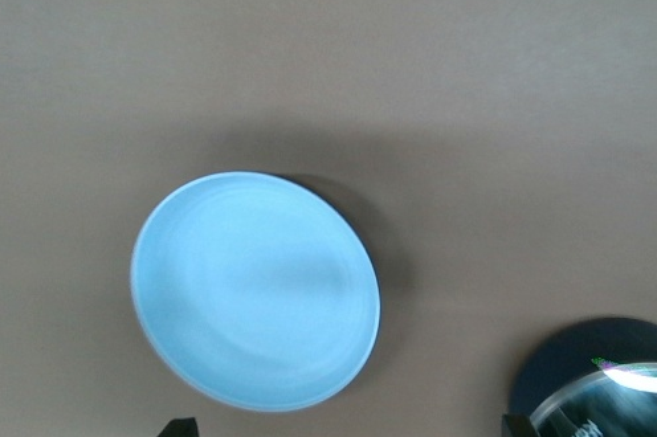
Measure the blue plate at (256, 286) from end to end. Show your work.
Actual span: about 19.9 cm
Edges: (164, 199), (347, 383)
Span in the image = sqrt((347 - 164)^2 + (383 - 199)^2) = 260 px
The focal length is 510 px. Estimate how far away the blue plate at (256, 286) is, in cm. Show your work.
Depth = focal length * actual span / span in the image = 510 * 19.9 / 260 = 39.0 cm
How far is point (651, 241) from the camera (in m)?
0.371
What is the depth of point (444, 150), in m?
0.374
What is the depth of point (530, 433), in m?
0.132
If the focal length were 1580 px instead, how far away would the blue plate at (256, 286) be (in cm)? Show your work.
Depth = focal length * actual span / span in the image = 1580 * 19.9 / 260 = 120.9 cm
